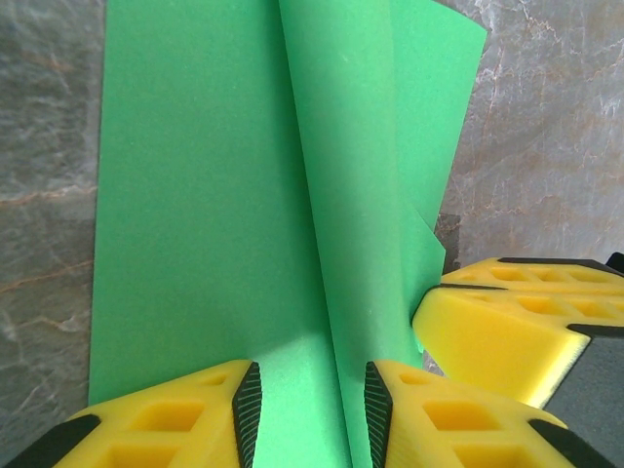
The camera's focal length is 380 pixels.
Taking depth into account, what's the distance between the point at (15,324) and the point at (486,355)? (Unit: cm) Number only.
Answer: 10.2
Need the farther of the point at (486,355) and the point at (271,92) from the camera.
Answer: point at (486,355)
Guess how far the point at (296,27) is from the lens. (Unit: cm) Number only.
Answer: 7.2
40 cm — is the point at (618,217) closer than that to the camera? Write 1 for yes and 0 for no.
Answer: 1
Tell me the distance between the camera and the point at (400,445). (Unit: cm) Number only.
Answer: 6.4
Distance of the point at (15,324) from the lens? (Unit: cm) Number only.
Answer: 6.0
